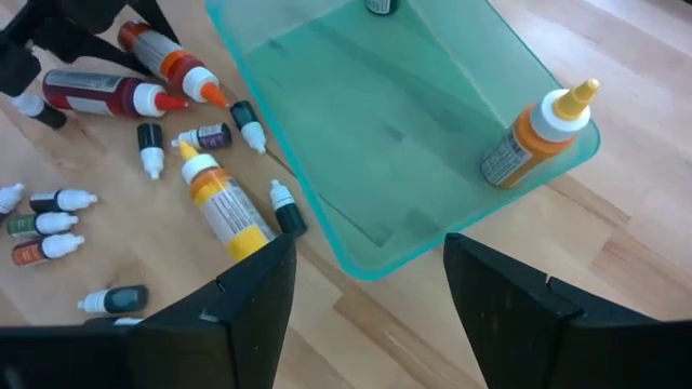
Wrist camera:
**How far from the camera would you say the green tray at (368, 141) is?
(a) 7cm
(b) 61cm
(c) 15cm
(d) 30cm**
d

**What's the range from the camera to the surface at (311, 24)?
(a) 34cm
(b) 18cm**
a

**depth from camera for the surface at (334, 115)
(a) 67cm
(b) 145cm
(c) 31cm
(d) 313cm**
c

